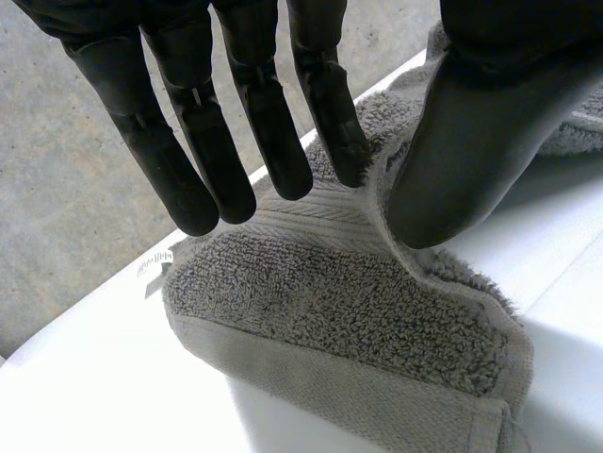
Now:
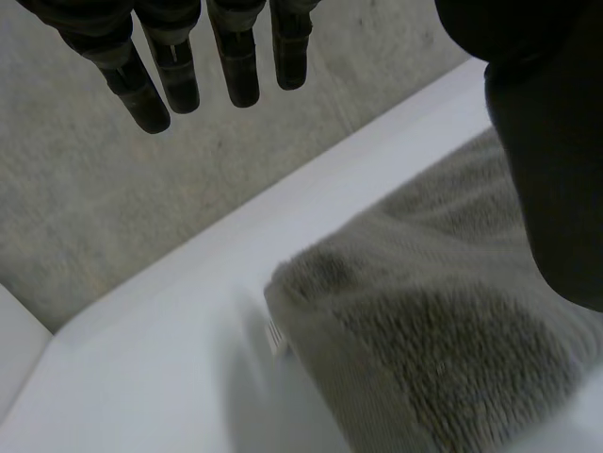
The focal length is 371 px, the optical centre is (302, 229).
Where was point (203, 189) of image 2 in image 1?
[154, 200]
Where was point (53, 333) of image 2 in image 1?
[6, 358]
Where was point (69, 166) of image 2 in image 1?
[12, 186]
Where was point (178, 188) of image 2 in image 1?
[129, 201]
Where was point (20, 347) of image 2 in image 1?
out of view
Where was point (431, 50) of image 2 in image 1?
[376, 49]
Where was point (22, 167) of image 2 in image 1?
out of view
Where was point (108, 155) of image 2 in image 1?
[53, 172]
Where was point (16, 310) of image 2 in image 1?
out of view
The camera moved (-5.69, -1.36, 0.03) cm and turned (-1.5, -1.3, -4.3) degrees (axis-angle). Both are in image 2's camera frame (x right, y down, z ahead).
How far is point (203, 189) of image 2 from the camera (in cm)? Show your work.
Match in image 1: (154, 200)
Lens distortion: small
Without the rotation = (154, 200) rotated by (1.5, 1.3, 4.3) degrees = (166, 180)
Shift in x = 166 - 203 = -37 px
Pixels from centre = 166 - 302 = -136 px
Depth = (focal length × move right - pixels from centre × move ahead) / shift = (371 × (-5.69) - (-136) × 0.03) / (-37) = (-2110.99 - (-4.08)) / (-37) = -2106.91 / (-37) = 56.9 cm
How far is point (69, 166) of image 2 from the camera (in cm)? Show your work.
Match in image 1: (12, 186)
Lens distortion: small
Without the rotation = (12, 186) rotated by (1.5, 1.3, 4.3) degrees = (28, 156)
Shift in x = 28 - 69 = -41 px
Pixels from centre = 28 - 302 = -274 px
Depth = (focal length × move right - pixels from centre × move ahead) / shift = (371 × (-5.69) - (-274) × 0.03) / (-41) = (-2110.99 - (-8.22)) / (-41) = -2102.77 / (-41) = 51.3 cm
